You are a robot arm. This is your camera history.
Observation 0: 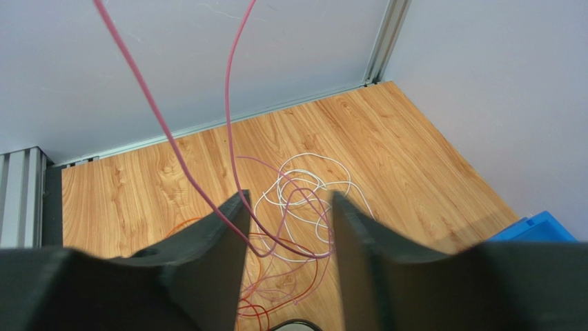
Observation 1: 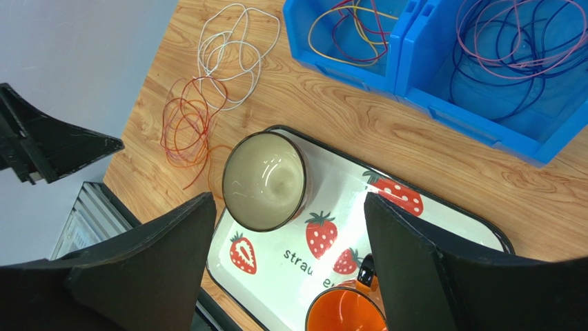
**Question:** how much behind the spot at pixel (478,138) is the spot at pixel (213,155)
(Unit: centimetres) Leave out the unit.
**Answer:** 22.2

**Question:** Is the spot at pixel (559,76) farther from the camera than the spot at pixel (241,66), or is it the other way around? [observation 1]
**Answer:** spot at pixel (241,66)

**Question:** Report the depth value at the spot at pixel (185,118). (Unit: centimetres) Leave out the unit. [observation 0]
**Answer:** 61.8

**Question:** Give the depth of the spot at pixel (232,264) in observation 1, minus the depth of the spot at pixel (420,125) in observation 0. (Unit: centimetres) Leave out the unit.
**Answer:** -16.7

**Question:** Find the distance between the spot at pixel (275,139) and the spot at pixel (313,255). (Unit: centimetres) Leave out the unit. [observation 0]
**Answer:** 23.7

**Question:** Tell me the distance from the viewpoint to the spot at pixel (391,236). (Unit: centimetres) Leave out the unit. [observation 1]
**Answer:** 10.6

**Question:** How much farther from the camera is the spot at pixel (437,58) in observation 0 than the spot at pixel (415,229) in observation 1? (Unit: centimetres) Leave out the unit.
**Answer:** 48.5

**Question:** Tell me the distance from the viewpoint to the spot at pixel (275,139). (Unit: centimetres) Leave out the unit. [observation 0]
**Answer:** 58.4

